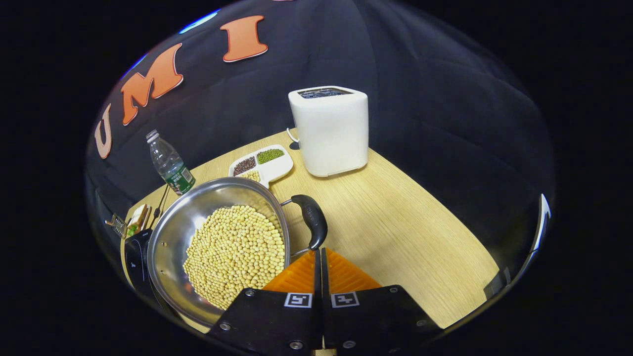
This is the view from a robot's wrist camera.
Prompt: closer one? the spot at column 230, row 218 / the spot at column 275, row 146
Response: the spot at column 230, row 218

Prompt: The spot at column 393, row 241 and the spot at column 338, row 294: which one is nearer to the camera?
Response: the spot at column 338, row 294

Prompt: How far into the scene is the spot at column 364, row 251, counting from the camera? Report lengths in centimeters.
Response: approximately 17.3 centimetres

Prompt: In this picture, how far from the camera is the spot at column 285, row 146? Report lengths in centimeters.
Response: approximately 42.6 centimetres

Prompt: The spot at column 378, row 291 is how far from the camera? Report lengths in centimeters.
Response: approximately 6.2 centimetres

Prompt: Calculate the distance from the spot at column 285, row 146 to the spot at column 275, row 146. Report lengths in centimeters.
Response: approximately 3.6 centimetres

